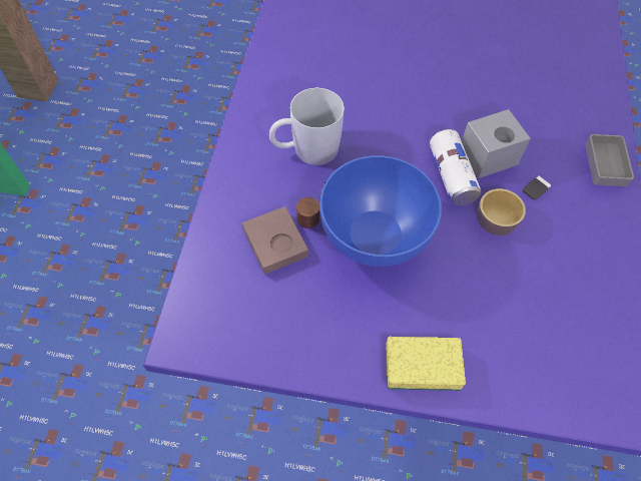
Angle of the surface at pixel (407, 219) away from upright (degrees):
52
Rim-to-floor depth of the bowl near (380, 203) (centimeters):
8.7
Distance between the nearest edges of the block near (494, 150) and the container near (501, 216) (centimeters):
4.9
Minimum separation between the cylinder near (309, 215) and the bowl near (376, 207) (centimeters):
1.5
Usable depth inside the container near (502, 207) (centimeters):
3.2
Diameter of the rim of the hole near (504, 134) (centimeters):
3.6
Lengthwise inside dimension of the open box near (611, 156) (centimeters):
9.3
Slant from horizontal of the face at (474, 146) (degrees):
90
